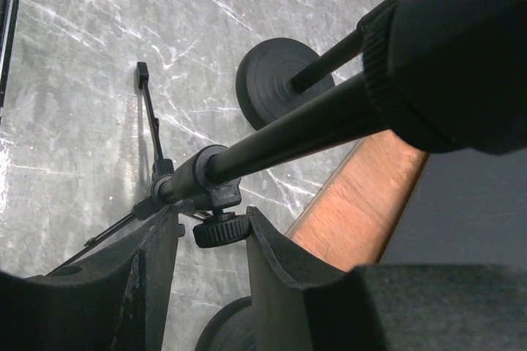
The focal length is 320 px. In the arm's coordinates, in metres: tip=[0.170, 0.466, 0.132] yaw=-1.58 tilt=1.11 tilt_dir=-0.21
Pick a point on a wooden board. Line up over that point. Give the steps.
Wooden board: at (342, 228)
Where the gripper would land: (210, 213)
Offset right in the image ≈ 0.173 m
Offset up in the image ≈ -0.001 m
Image right, in the arm's axes = (cos(yaw), sin(yaw)) = (cos(-1.58), sin(-1.58)) = (-0.009, -1.000)
Image up, in the arm's axes = (-sin(yaw), cos(yaw)) = (1.000, -0.009)
Move = offset right × image right + offset up × image up = 0.173 × (-0.009, -1.000) + (-0.001) × (1.000, -0.009) = (-0.003, -0.173) m
Goal = tip + move = (0.170, 0.466) + (-0.003, -0.173) = (0.167, 0.293) m
Length of the move = √((-0.003)² + (-0.173)²) = 0.173 m
Lined up before moving (within 0.02 m)? 0.173 ≥ 0.02, so no
